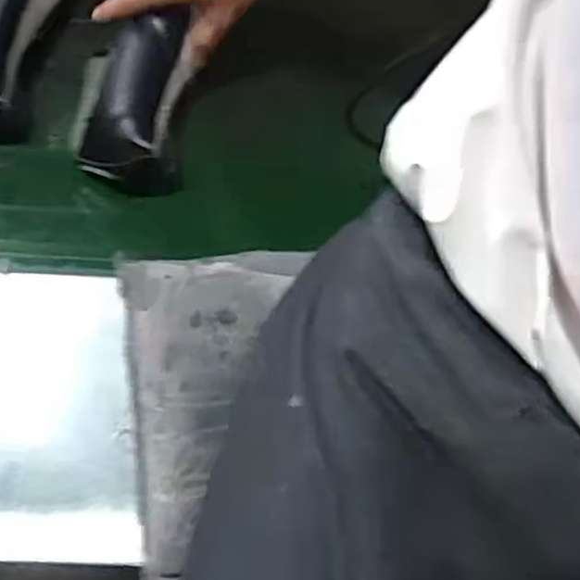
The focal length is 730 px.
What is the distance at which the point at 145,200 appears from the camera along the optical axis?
661mm

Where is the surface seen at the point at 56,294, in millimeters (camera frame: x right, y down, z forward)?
(-196, 4, 590)

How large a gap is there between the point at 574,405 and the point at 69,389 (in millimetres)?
360

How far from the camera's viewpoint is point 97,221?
65.1cm

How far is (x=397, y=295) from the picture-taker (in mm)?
423

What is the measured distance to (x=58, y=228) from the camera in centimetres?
64.4

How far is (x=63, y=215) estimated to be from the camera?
2.125ft

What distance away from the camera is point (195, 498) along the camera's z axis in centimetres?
54.4

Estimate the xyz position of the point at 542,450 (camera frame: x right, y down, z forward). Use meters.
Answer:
(0.116, 0.074, 0.404)

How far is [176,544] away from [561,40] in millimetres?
407

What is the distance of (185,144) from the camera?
662mm

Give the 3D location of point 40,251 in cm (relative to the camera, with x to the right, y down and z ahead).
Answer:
(-22.7, -3.4, 63.3)

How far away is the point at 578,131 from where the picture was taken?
11.65 inches

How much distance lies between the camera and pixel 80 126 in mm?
628

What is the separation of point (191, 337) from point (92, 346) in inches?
3.94
